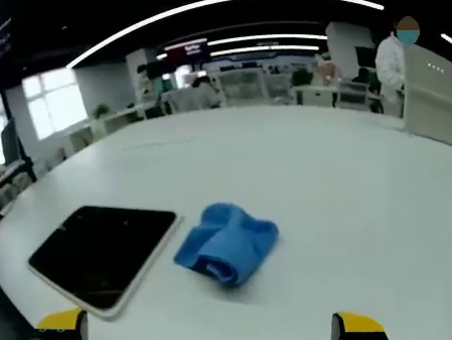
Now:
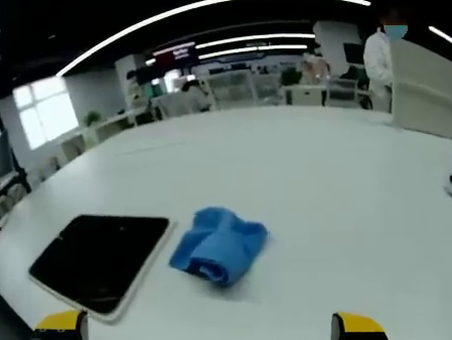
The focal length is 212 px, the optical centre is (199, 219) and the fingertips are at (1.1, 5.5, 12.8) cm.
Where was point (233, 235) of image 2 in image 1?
[243, 232]
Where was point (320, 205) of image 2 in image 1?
[331, 206]
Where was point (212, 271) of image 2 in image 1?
[221, 271]
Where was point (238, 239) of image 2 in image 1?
[247, 237]
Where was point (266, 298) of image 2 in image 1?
[273, 299]
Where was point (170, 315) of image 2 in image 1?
[173, 314]
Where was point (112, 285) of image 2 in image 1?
[113, 278]
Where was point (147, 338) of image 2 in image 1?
[148, 337]
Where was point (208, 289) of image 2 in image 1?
[215, 288]
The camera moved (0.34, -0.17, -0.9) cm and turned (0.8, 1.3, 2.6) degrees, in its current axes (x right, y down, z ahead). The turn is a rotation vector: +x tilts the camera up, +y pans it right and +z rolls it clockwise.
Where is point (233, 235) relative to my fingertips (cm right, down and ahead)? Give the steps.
Same point in image 1: (243, 232)
Lens distortion: small
Without the rotation = (243, 232) rotated by (-0.8, -1.3, -2.6) degrees = (239, 233)
Shift in x = 239 - 233 = 6 px, too small to triangulate
Depth ≈ 21.4 cm
Right of the camera = (x - centre x) · depth / focal length = (233 - 199) · 21.4 / 212 = 3.4 cm
Down from the camera = (y - centre y) · depth / focal length = (235 - 219) · 21.4 / 212 = 1.6 cm
From the fingertips = (right, down, depth) - fingertips = (3.4, 1.6, 21.4) - (1.1, 5.5, 12.8) = (2.3, -3.9, 8.6) cm
Between the fingers? no
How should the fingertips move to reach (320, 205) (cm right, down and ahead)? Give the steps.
Same point in image 1: (331, 206)
Lens distortion: too large to triangulate
Depth ≈ 25.3 cm
Right of the camera ≈ 16.3 cm
Down from the camera ≈ -1.9 cm
From the fingertips = (right, down, depth) - fingertips = (16.3, -1.9, 25.3) - (1.1, 5.5, 12.8) = (15.2, -7.4, 12.5) cm
Between the fingers? no
